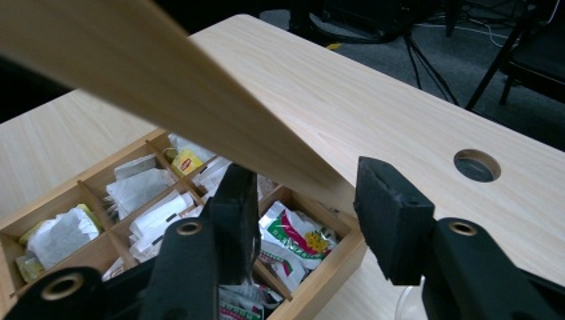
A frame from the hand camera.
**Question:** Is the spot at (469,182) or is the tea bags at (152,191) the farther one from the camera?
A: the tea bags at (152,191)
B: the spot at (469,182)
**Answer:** B

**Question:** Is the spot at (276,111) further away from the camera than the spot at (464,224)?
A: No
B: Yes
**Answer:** B

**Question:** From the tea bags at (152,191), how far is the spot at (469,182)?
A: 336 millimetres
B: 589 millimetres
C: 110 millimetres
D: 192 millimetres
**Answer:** A

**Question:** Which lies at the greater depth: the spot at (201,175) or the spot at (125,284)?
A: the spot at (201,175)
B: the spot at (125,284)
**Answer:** A

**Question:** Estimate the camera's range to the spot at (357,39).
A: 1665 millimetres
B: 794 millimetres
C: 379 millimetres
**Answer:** A

